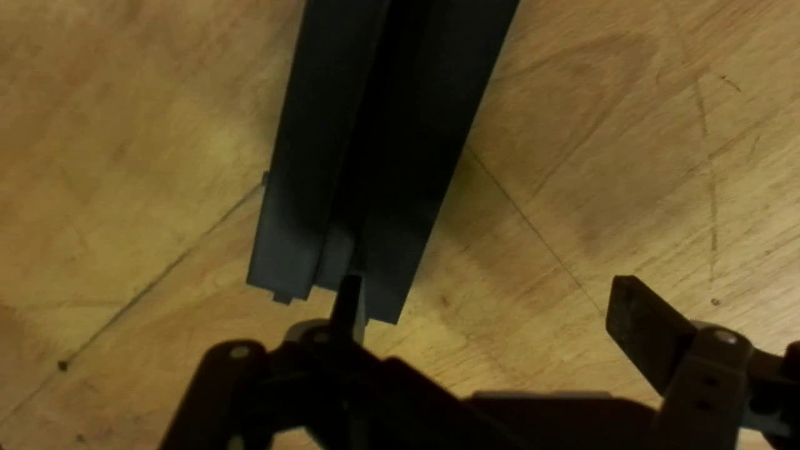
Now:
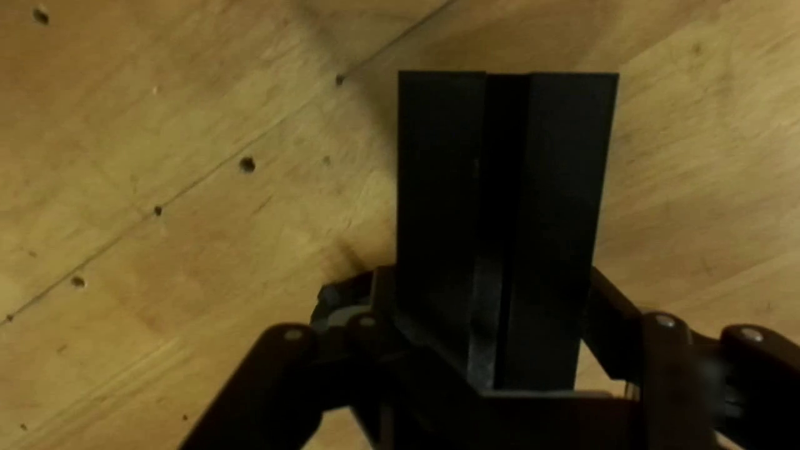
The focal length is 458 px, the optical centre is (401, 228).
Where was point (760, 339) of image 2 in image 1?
on the gripper
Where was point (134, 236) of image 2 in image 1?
out of view
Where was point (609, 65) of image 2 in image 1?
hidden
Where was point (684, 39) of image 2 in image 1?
[422, 297]
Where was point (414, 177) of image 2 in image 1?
moved
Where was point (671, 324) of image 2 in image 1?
on the gripper
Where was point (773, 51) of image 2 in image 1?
[524, 299]
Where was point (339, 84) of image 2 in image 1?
[61, 370]
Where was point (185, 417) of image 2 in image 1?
out of view
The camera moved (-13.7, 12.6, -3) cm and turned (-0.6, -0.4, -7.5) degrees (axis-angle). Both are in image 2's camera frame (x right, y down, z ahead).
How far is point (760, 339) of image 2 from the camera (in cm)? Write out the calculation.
Same point in image 1: it moves with the camera, so can't triangulate
Estimated depth ≈ 11.3 cm
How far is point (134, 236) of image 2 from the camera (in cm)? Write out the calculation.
Same point in image 1: out of view, so can't triangulate
Estimated depth ≈ 30.2 cm
